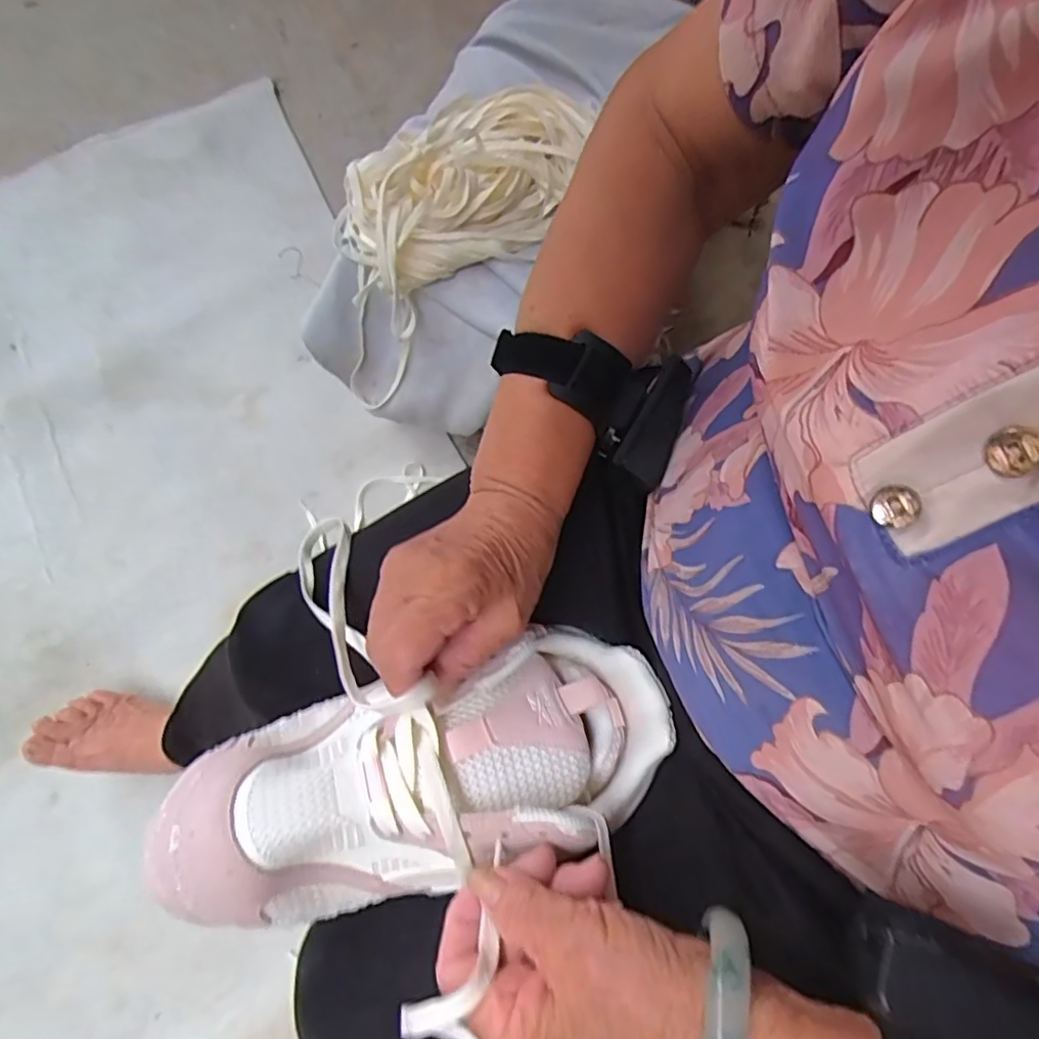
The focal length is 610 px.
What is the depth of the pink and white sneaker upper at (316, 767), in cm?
30.5
